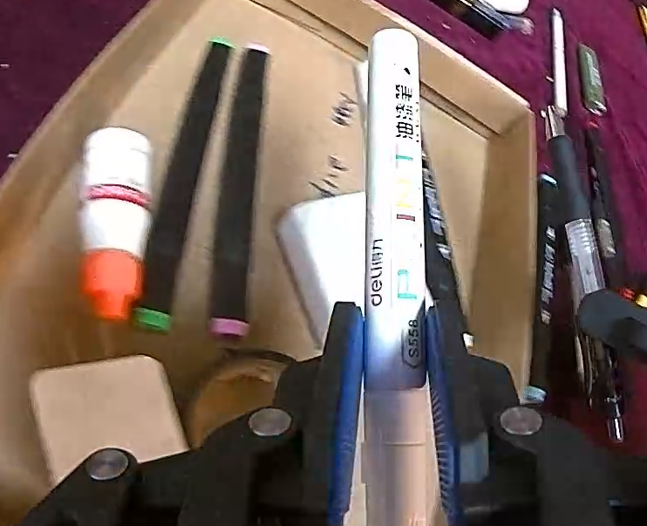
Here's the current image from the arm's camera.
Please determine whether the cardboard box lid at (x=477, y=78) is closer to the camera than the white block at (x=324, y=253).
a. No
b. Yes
a
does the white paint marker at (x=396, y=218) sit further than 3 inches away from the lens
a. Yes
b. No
a
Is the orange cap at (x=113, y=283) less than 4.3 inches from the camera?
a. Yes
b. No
b
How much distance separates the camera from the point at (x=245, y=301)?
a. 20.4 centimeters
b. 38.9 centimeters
a
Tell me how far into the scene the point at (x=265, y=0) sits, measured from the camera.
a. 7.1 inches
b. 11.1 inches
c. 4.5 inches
b
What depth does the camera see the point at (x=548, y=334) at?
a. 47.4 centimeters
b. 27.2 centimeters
b
